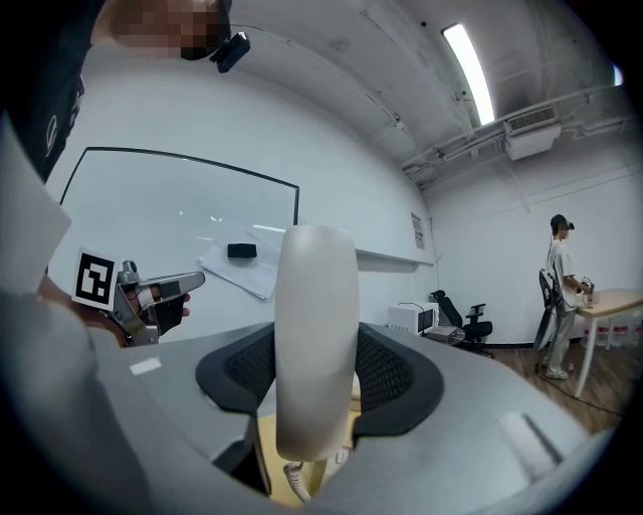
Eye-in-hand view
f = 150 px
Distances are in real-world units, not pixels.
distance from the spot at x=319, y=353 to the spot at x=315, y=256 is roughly 2.1 inches
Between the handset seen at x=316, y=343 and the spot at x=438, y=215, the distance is 129.6 inches.
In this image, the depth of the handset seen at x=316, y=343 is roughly 2.9 inches.
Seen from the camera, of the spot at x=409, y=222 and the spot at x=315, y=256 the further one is the spot at x=409, y=222.
